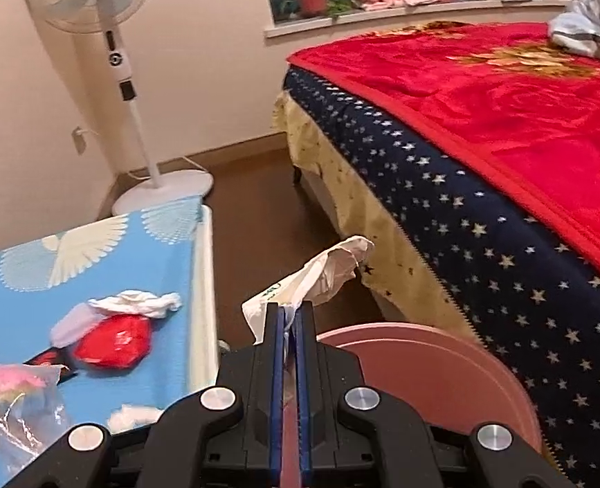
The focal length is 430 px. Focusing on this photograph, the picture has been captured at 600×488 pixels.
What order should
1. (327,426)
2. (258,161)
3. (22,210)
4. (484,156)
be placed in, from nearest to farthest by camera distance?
(327,426) < (484,156) < (22,210) < (258,161)

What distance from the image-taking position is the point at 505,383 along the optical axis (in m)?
0.31

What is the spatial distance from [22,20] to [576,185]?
1.37 metres

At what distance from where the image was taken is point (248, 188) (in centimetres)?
150.8

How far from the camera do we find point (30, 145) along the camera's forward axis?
0.96 meters

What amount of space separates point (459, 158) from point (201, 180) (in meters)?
1.30

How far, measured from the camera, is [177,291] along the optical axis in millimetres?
470

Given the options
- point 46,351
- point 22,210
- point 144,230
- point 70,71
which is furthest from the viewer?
point 70,71

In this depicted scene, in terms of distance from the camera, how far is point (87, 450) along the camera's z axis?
0.06 m

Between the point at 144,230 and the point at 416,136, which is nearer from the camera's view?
the point at 416,136

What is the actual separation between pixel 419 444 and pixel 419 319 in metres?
0.44

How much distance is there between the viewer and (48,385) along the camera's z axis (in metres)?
0.20

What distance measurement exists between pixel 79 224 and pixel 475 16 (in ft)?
5.98

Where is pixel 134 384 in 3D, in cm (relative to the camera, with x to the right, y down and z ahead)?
(-15.6, 13.7, 37.0)

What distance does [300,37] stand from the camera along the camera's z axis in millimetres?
1558

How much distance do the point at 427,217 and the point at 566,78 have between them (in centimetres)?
36.5

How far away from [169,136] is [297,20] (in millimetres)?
721

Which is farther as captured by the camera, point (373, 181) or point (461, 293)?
point (373, 181)

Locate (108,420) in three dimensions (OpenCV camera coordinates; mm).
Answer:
(-170, 162, 332)

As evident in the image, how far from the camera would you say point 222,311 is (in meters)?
0.98

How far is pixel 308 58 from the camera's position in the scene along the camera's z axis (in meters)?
0.98

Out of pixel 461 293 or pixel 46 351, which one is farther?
pixel 46 351

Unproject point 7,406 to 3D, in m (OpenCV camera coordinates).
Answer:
(-0.152, 0.089, 0.172)
